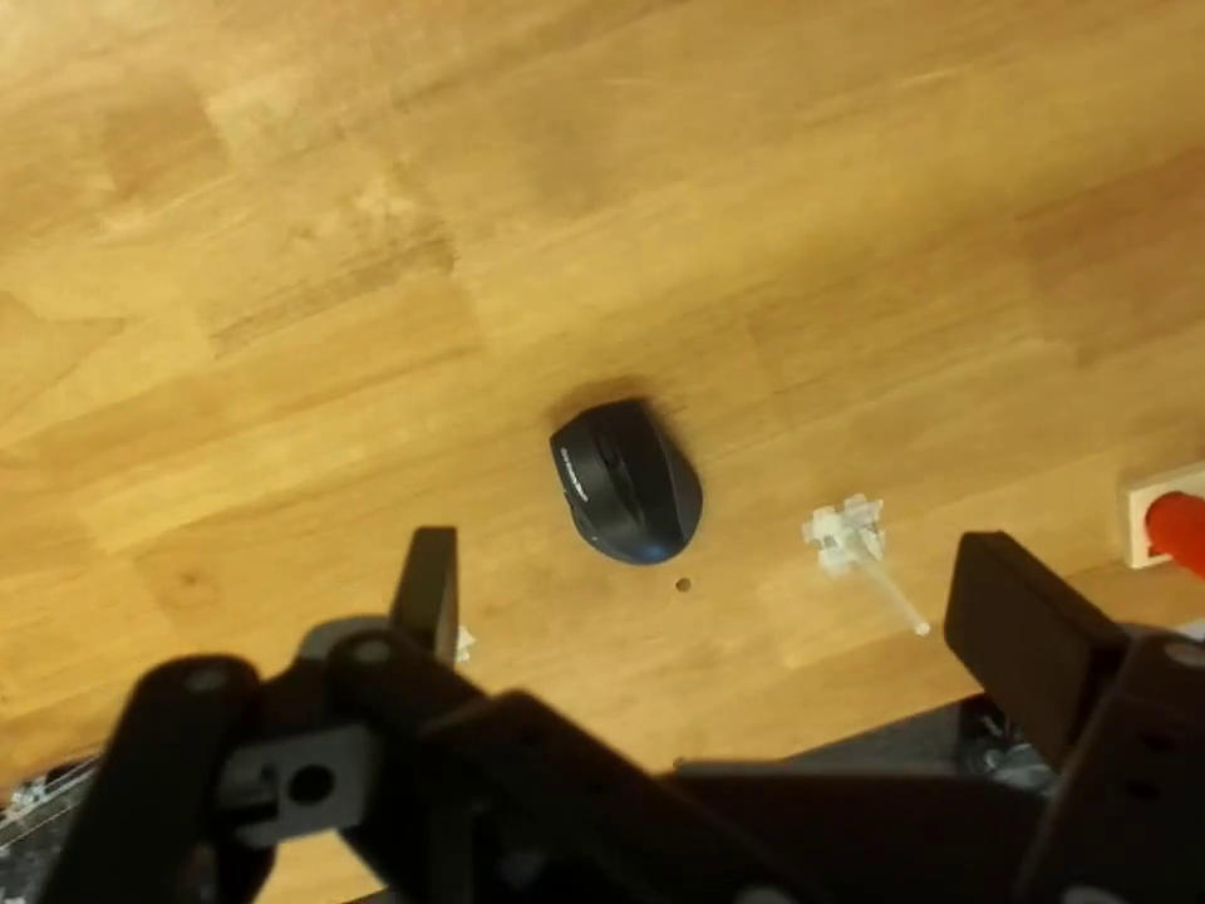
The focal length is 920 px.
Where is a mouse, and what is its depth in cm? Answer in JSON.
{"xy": [630, 485], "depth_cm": 48.3}
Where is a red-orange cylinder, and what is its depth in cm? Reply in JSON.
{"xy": [1200, 535], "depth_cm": 48.8}
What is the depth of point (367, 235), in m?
0.458
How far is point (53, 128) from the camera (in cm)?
43.1
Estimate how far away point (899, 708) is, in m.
0.594
